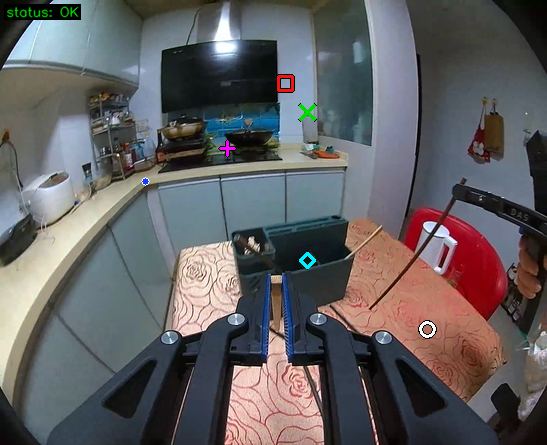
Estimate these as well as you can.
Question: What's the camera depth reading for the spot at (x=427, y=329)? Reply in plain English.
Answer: The spot at (x=427, y=329) sits about 30.8 centimetres away.

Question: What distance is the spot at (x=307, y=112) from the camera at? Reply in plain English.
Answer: Roughly 150.4 centimetres.

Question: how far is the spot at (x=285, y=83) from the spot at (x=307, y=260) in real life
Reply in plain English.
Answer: approx 154.9 centimetres

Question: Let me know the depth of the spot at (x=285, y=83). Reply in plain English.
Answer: That's 137.8 centimetres.

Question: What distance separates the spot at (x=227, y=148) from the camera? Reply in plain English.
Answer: About 151.5 centimetres from the camera.

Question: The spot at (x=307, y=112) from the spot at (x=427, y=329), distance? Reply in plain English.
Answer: It comes to 164.8 centimetres.

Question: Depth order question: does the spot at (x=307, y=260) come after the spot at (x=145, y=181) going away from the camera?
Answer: Nope.

